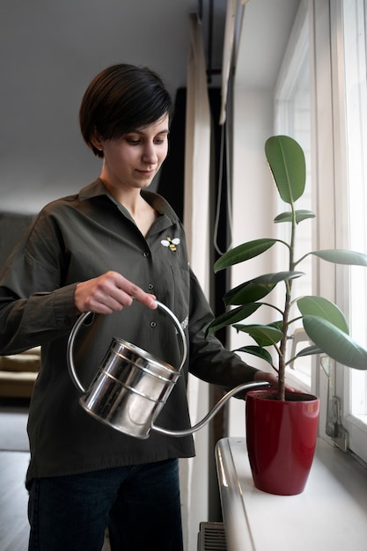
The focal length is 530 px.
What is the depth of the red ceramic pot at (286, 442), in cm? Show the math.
Edges: (286, 393), (286, 496)
Physical size ≈ 15.7 cm
Size in pixels = 496 - 393 = 103 px
Distance = focal length * physical size / size in pixels = 530 * 15.7 / 103 = 80.8 cm
